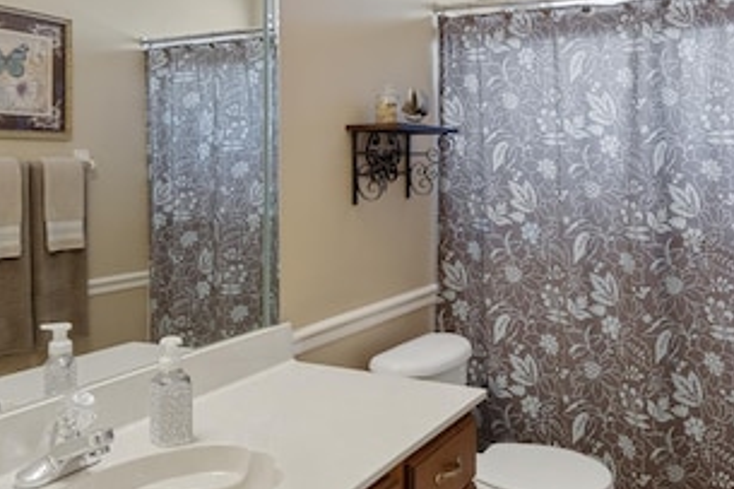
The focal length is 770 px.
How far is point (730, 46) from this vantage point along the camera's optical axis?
91.7 inches

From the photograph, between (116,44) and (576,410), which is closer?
(116,44)

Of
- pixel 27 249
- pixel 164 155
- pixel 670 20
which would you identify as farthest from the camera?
pixel 670 20

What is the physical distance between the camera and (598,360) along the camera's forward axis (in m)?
2.60

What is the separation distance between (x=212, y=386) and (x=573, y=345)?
1.37m

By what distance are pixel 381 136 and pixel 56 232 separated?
116 centimetres

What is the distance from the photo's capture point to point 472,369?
2799 millimetres

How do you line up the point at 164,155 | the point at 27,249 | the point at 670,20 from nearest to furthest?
the point at 27,249 → the point at 164,155 → the point at 670,20

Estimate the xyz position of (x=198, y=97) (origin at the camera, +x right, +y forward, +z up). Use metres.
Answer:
(-0.37, 1.72, 0.33)

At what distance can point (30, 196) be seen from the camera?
4.53 ft

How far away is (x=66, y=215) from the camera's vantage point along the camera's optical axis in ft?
4.78

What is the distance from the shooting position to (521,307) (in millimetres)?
2697

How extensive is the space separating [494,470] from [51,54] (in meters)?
1.63

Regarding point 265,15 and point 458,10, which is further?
point 458,10

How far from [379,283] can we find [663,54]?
1.18 meters

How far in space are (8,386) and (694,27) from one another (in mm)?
2144

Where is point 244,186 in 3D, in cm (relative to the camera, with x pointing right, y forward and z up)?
(-30, 189, 14)

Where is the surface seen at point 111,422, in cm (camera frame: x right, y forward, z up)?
(-47, 150, -33)

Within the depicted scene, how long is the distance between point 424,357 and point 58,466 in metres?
1.29

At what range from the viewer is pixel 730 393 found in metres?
2.44

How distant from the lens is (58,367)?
4.65 ft

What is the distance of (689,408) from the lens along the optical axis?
2511 millimetres

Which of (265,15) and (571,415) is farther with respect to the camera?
(571,415)
